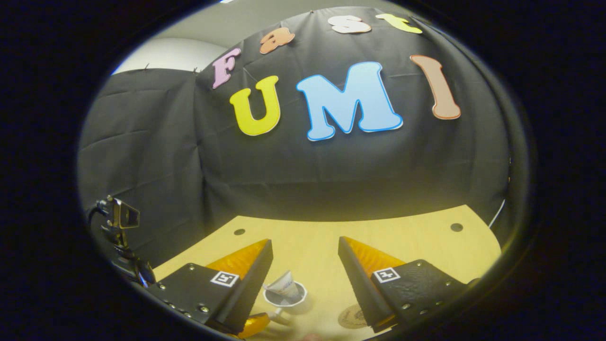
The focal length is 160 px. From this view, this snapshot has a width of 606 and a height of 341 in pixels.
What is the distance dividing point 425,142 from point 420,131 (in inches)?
1.82

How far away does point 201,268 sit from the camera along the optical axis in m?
0.066

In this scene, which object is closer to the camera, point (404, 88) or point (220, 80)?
point (404, 88)

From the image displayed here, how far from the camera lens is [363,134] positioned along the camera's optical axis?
486 mm

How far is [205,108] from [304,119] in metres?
0.808

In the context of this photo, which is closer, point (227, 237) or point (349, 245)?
point (349, 245)

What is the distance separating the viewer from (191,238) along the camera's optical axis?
2.368ft

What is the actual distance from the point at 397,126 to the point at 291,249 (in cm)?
57.6

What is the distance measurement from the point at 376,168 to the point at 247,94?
73.6cm

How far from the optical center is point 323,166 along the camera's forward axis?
0.597 meters

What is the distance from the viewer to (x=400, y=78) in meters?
0.341

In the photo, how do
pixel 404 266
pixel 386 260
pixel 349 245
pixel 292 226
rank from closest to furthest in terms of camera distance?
pixel 404 266, pixel 386 260, pixel 349 245, pixel 292 226

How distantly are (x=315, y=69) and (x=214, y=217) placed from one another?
117.3 centimetres

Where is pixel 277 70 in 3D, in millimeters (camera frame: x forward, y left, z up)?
(562, 125, 568)

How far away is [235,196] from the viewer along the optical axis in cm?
87.9

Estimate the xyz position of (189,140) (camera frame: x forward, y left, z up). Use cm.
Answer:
(82.7, 80.4, 27.3)

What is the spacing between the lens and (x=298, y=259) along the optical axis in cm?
37.7

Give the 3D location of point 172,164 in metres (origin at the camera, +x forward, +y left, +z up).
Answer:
(0.697, 0.828, 0.075)

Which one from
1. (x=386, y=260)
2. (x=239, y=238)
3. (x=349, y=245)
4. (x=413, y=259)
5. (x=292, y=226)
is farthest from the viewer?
(x=292, y=226)

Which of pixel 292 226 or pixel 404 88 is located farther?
pixel 292 226

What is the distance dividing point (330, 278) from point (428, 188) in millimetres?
472

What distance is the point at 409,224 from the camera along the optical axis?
0.412 m

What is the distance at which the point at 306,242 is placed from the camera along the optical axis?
467 mm
